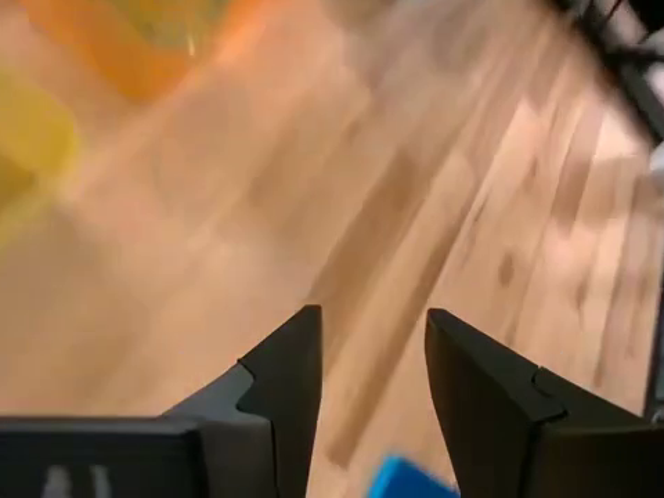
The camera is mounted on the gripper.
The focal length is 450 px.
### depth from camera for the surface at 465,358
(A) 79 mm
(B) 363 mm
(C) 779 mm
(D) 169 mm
(A) 79 mm

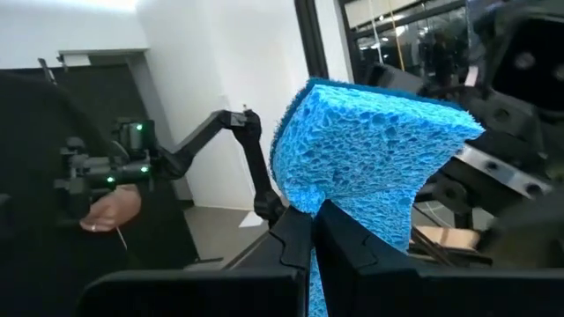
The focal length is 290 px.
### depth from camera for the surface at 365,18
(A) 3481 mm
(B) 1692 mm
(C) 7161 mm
(A) 3481 mm

